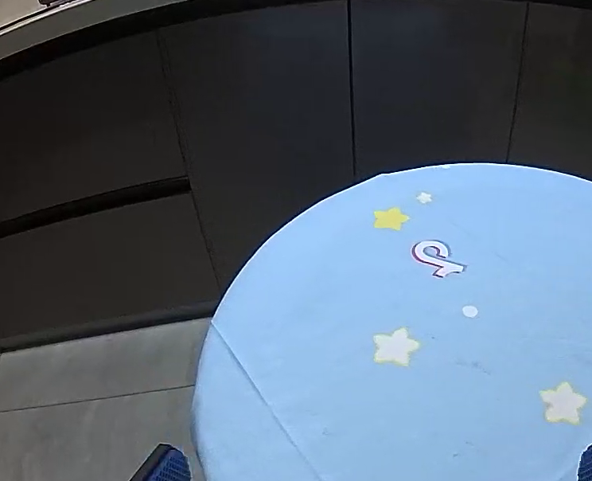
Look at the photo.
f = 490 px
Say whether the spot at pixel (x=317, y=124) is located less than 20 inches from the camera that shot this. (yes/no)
no
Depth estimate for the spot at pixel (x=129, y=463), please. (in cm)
The spot at pixel (x=129, y=463) sits about 92.2 centimetres away.
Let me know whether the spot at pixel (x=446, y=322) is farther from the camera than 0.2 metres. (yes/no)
yes
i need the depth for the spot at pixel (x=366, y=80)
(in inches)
The spot at pixel (x=366, y=80) sits about 34.7 inches away.
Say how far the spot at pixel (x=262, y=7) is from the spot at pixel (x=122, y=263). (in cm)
About 63.4 centimetres apart.
